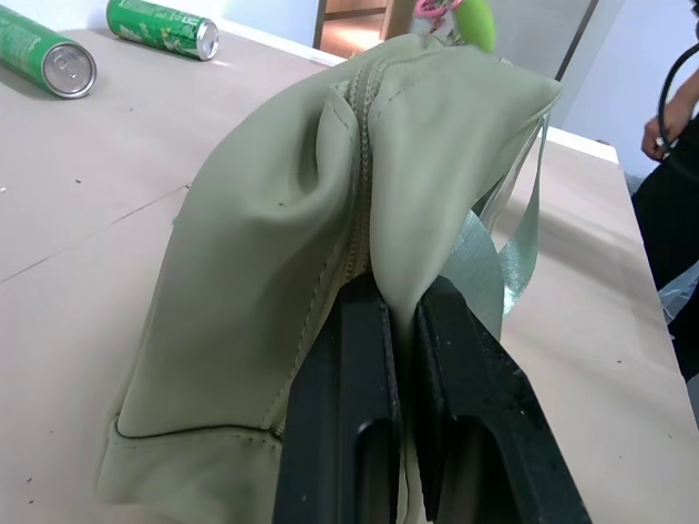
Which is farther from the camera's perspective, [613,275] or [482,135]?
[613,275]

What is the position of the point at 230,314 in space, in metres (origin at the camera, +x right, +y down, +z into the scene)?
(-0.025, 0.011, 0.092)

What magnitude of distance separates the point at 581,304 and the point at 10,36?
0.556 metres

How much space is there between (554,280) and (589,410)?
0.128 metres

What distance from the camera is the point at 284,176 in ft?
0.305

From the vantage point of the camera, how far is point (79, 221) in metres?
0.285

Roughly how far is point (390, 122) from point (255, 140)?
29 millimetres

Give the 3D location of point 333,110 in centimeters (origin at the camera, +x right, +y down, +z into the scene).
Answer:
(-0.3, -3.4, 9.7)

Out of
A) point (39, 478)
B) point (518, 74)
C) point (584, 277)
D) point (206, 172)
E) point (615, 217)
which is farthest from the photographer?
point (615, 217)

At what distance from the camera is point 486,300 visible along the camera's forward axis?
0.105 m

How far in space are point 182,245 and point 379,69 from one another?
0.203 feet

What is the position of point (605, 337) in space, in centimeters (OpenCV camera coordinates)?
(18.0, 5.3, 30.4)

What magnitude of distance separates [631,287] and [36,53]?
22.29 inches

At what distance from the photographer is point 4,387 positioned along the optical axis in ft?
0.621

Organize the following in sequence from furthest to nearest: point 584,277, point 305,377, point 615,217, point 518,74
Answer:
point 615,217 → point 584,277 → point 518,74 → point 305,377

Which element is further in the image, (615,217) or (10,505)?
(615,217)

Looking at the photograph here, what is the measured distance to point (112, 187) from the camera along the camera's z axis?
0.322m

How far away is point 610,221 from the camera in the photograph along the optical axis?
1.542 ft

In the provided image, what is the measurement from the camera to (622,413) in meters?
0.249

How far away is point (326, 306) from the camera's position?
0.315 feet

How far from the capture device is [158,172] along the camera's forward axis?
1.153ft

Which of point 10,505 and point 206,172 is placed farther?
point 10,505

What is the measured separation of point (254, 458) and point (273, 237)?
57 mm
